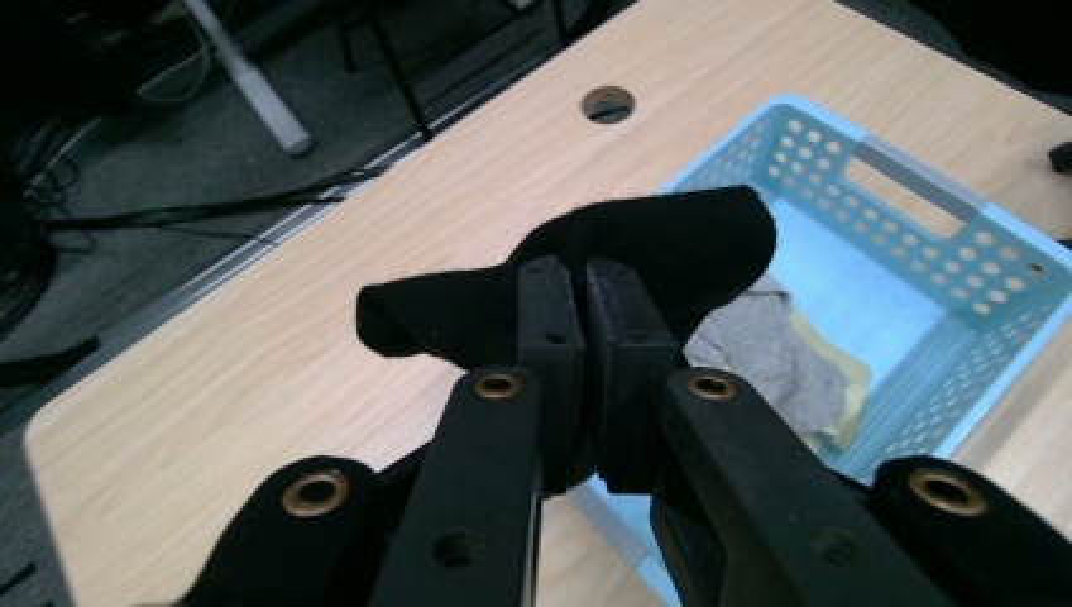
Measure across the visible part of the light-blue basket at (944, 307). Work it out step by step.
Physical size: about 21.2 cm
Edges: (706, 152), (995, 398)
Size in the image = sqrt((995 - 706)^2 + (398 - 152)^2) = 380 px
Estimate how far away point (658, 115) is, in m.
0.498
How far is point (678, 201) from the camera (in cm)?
13.8
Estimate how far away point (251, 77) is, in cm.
148.2
